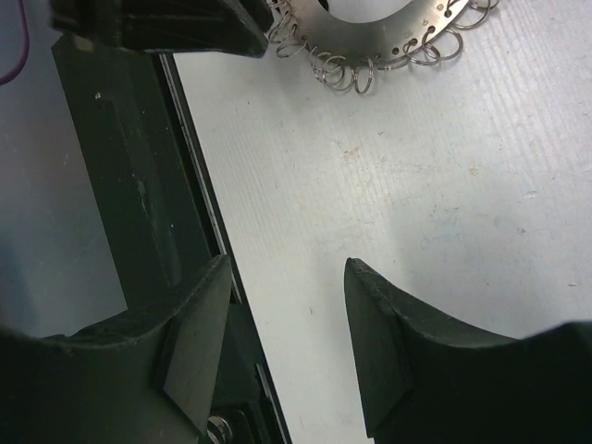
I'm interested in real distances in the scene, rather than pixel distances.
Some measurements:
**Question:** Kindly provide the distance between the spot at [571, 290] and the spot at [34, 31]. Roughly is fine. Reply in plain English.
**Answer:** The distance from the spot at [571, 290] to the spot at [34, 31] is 22 inches.

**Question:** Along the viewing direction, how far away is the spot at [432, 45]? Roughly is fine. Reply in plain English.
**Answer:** The spot at [432, 45] sits 9 inches from the camera.

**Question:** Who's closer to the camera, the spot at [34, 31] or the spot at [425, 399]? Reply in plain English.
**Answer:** When the spot at [34, 31] and the spot at [425, 399] are compared by distance to the camera, the closer is the spot at [425, 399].

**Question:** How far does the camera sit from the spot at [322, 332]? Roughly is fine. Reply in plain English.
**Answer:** Relative to the camera, the spot at [322, 332] sits at a depth of 11 inches.

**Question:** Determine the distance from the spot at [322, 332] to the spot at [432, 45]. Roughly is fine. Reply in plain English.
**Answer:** The actual distance between the spot at [322, 332] and the spot at [432, 45] is close to 8 inches.

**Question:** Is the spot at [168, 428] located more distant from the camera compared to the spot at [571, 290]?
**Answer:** No

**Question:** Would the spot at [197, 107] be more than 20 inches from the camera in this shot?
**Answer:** No

